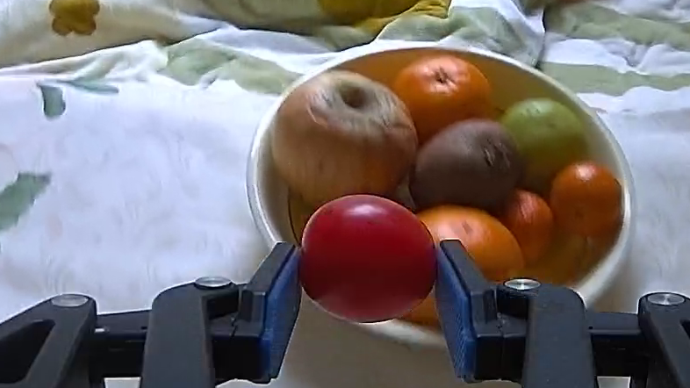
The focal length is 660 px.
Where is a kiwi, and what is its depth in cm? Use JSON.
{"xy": [469, 164], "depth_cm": 29.2}
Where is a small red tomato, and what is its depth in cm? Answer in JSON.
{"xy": [367, 255], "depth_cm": 13.6}
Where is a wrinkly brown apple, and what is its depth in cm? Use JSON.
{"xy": [342, 132], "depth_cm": 29.1}
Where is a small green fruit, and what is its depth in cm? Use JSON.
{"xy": [547, 132], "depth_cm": 31.9}
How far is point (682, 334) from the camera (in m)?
0.084
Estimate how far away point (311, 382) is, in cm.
26.9
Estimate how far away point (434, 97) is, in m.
0.340
